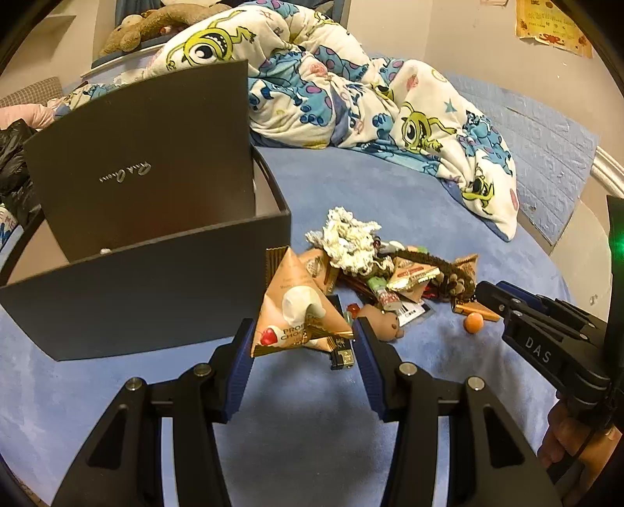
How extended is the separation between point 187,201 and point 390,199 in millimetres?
356

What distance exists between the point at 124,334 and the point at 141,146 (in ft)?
0.64

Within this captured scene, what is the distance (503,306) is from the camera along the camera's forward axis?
0.13 metres

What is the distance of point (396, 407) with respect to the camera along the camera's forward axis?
0.06 metres

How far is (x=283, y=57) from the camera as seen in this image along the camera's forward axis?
508 mm

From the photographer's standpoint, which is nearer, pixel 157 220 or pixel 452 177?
pixel 157 220

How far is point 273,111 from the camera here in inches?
20.90

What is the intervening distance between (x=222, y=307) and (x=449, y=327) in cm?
23.7

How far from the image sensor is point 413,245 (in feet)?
1.09

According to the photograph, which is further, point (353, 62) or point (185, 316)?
point (353, 62)

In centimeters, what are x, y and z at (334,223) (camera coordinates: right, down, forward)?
(3.2, -4.0, 25.1)

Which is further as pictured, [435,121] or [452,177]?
[435,121]

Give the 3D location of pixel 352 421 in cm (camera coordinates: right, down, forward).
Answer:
(3.9, 13.2, 16.3)

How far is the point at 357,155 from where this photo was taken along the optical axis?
613 mm

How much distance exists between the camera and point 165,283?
0.472 feet

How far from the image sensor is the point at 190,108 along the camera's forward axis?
0.635 ft

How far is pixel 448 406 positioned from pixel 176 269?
16.2 centimetres
